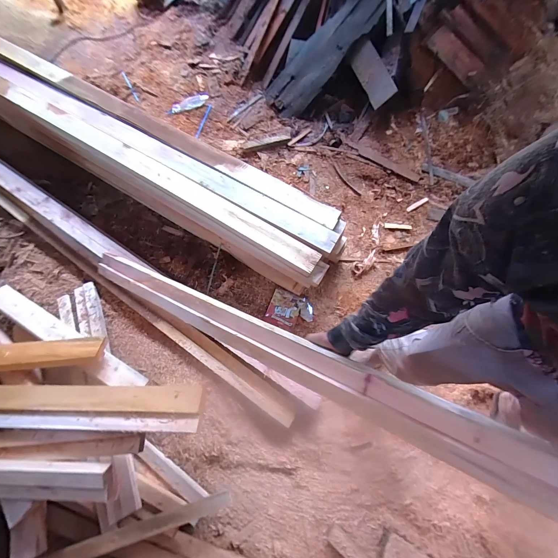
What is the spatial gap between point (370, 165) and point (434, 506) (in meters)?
1.474

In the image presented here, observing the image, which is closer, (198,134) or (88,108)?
(88,108)

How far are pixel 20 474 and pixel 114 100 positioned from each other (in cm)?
152.2

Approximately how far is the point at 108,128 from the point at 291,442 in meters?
1.572

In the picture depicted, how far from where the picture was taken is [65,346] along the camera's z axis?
0.979 meters

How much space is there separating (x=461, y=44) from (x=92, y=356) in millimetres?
2163

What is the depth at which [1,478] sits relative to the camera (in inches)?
29.95

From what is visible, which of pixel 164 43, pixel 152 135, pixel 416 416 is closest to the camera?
pixel 416 416

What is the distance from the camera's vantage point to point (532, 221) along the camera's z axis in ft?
0.641

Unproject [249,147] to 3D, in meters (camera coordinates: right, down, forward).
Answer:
(-0.169, -0.734, 1.462)

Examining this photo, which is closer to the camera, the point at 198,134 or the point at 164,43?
the point at 198,134

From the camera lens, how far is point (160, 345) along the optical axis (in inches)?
43.94

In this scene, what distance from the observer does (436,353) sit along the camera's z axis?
2.011 ft

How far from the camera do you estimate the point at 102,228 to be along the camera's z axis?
4.404 feet

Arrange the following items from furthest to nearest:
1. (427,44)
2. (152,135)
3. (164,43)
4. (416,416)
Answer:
(164,43) > (427,44) > (152,135) > (416,416)

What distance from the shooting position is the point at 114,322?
1.189 meters

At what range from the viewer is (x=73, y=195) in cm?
142.7

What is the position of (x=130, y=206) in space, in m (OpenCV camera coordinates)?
(-0.809, -0.393, 1.401)

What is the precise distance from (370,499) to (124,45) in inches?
121.79

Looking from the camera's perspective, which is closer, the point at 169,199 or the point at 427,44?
the point at 169,199

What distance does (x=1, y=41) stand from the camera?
4.505ft

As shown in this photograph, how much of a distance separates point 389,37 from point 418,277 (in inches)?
62.39

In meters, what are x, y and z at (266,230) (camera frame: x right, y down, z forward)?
(-0.055, -0.190, 1.018)
